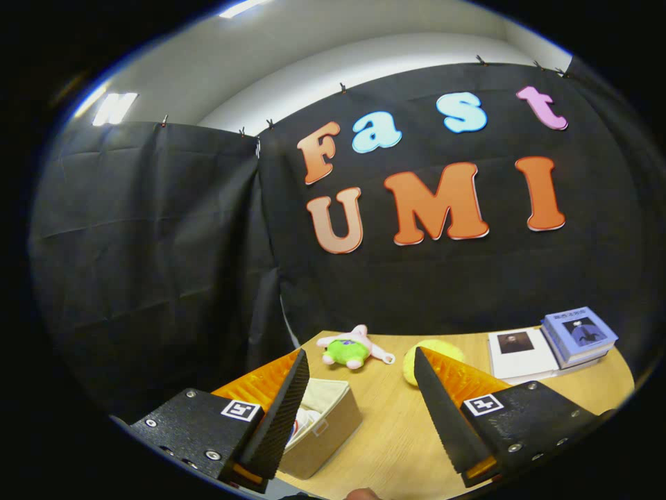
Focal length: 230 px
Prompt: the depth at pixel (276,170)?
Response: 52.4 inches

Prompt: What's the depth to the plush toy at (349,349)?
Response: 24.4 inches

Prompt: From the camera, how far is pixel (241,109)?
Response: 77.4 inches

Prompt: How far is pixel (343,171) from where the picture was taken?
Response: 40.9 inches

